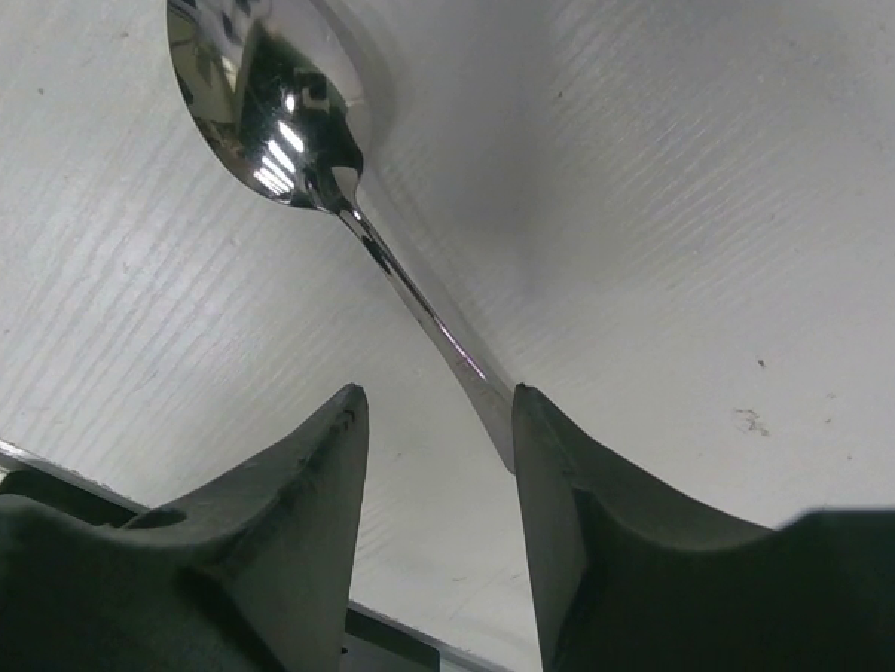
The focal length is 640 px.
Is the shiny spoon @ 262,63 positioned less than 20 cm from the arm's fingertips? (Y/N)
Y
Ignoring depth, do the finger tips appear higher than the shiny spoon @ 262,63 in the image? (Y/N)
N
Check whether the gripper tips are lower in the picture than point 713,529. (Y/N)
N
